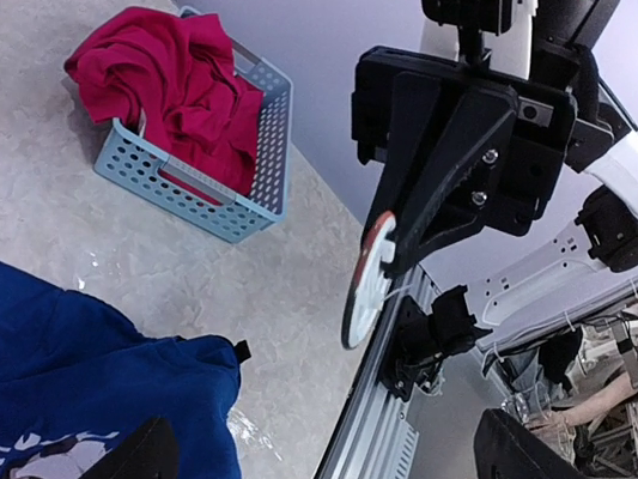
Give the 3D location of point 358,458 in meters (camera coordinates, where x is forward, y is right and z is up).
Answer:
(0.469, 0.049, -0.271)

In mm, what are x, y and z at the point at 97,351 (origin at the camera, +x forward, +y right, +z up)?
(308, -184, -95)

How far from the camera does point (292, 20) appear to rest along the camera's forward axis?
660mm

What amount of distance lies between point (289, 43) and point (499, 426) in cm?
72.0

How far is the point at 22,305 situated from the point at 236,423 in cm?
22.9

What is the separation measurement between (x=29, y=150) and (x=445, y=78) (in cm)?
38.9

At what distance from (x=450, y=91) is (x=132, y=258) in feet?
1.12

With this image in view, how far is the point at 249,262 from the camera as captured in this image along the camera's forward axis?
50.1 centimetres

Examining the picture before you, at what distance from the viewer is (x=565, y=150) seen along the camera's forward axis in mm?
153

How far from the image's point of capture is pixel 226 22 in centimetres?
69.7

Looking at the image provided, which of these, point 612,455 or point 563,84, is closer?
point 563,84

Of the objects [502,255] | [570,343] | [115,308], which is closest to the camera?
[115,308]

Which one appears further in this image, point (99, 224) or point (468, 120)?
point (99, 224)

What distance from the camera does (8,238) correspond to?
0.30 metres

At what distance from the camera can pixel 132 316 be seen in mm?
358

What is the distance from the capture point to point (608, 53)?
0.47 metres

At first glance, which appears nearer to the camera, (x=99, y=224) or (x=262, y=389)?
(x=99, y=224)

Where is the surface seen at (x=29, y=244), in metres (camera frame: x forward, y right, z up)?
(0.309, -0.256, -0.007)

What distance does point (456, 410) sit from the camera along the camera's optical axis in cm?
67.5

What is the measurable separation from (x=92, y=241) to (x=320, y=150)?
0.46m

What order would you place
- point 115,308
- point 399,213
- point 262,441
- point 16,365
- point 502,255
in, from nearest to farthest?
point 399,213 → point 16,365 → point 115,308 → point 262,441 → point 502,255

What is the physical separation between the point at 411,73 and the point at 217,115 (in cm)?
38.8

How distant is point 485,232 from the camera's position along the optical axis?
73.6 cm
